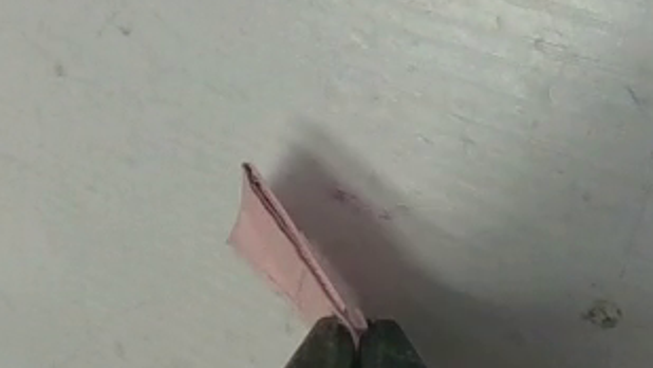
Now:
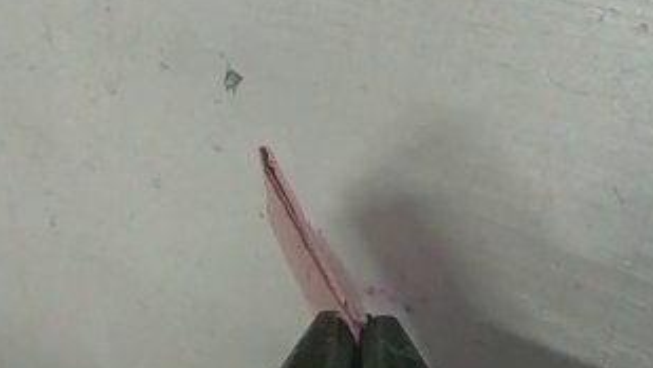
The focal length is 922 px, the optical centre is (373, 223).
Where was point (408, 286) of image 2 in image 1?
[383, 190]
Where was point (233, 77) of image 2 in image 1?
out of view
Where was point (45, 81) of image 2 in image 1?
out of view
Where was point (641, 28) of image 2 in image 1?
out of view
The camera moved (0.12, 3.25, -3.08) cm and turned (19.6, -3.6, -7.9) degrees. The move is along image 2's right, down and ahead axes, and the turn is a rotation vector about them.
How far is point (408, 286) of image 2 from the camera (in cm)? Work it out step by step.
In image 1: (383, 190)
Lens distortion: small
With the camera's turn undone = (383, 190) rotated by (-19.6, 3.6, 7.9) degrees = (425, 520)
Shift in y = 520 - 286 = 234 px
Pixels from centre = 520 - 223 = 297 px
Depth = (focal length * move down - pixels from centre * move ahead) / shift = (922 * 3.25 - 297 * (-3.08)) / 234 = (2996.5 - (-914.76)) / 234 = 3911.26 / 234 = 16.7 cm
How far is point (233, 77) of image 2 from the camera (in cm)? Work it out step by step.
In image 1: out of view, so can't triangulate
Depth by eye ≈ 18.8 cm
